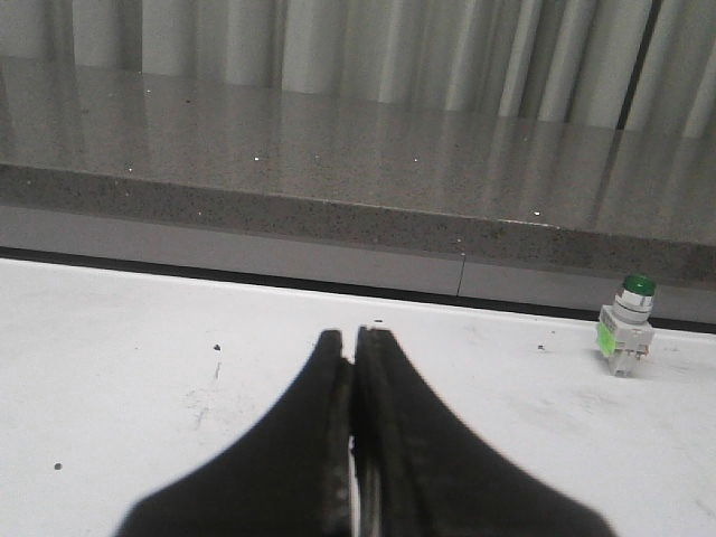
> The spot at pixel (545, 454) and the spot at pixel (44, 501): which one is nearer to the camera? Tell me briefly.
Looks like the spot at pixel (44, 501).
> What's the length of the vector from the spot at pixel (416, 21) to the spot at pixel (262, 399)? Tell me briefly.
About 0.873 m.
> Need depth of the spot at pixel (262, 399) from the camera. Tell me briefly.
Around 0.386 m.
